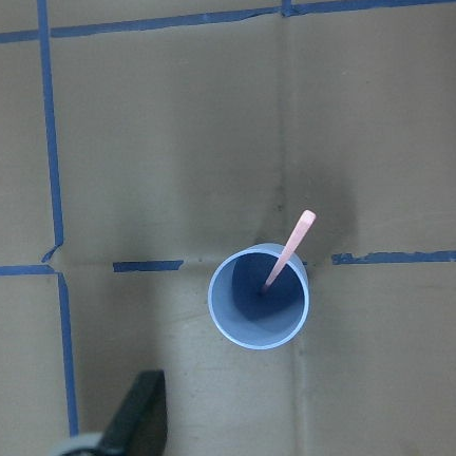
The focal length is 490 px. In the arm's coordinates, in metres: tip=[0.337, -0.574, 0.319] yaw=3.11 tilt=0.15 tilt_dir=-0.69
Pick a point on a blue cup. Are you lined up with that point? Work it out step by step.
Blue cup: at (258, 321)
Going straight down, the gripper lands at: (327, 261)
Gap right in the image: about -0.061 m
Gap up in the image: about -0.047 m
Image right, in the arm's axes = (cos(yaw), sin(yaw)) = (cos(3.11), sin(3.11)) = (-1.000, 0.032)
Image up, in the arm's axes = (-sin(yaw), cos(yaw)) = (-0.032, -1.000)
Move = gap right * image right + gap up * image up = -0.061 * (-1.000, 0.032) + (-0.047) * (-0.032, -1.000) = (0.063, 0.045) m
New position = tip + move = (0.337, -0.574) + (0.063, 0.045) = (0.400, -0.529) m
Distance to move = sqrt(0.063^2 + 0.045^2) = 0.077 m
Lined up (within 0.02 m)? 0.077 >= 0.02, so no
